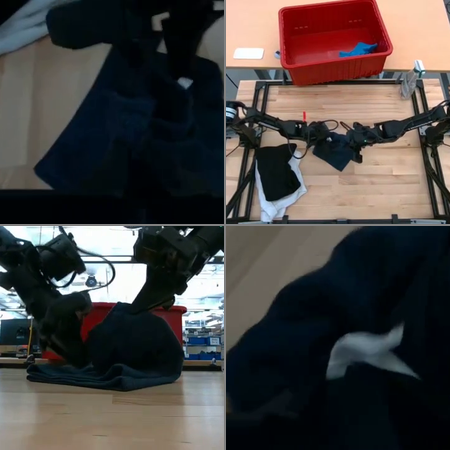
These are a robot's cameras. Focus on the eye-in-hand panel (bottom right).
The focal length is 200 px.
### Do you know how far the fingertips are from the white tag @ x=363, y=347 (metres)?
about 0.017 m

